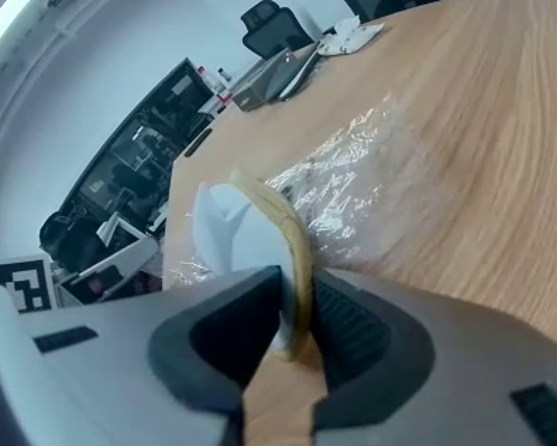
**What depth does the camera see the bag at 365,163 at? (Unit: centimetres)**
The bag at 365,163 sits about 19.8 centimetres away.

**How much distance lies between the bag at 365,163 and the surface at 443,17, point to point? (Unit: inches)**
Around 14.7 inches.

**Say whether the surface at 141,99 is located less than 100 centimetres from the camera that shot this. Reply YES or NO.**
NO

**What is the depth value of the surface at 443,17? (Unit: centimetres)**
20.8 centimetres or so.

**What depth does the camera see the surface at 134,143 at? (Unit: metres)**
The surface at 134,143 sits about 2.451 metres away.

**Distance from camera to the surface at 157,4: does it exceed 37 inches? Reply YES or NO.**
YES

